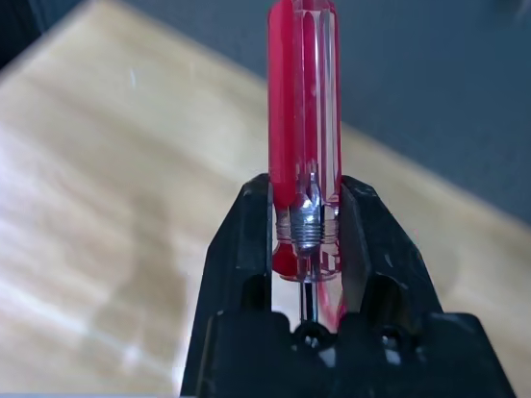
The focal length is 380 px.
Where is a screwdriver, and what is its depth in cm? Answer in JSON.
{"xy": [304, 138], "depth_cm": 11.6}
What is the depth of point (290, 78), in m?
0.117
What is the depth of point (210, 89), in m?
0.324
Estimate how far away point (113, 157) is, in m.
0.275
